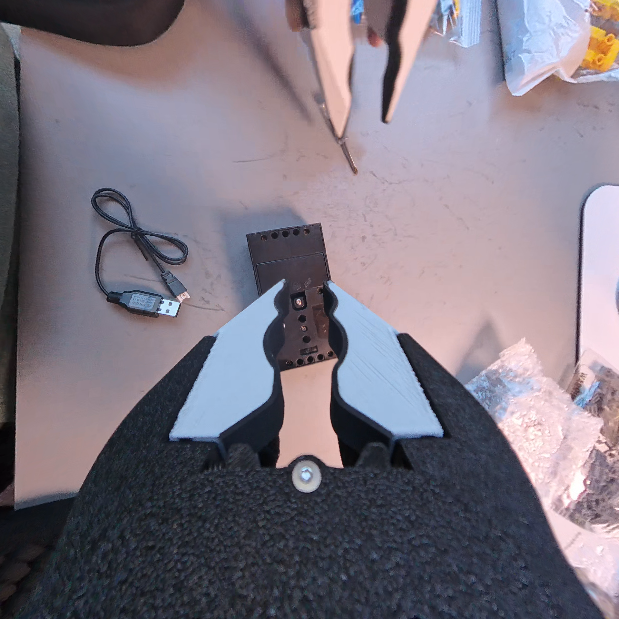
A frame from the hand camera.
- relative depth the point at x=422, y=209 wrt the point at x=375, y=572 (cm): 19.4
- closest between the point at x=146, y=251 and the point at x=443, y=157: point at x=146, y=251
- camera depth of the point at x=164, y=256 (cm): 19.4
- closer to camera (the point at x=240, y=331 vs the point at x=137, y=109): point at x=240, y=331
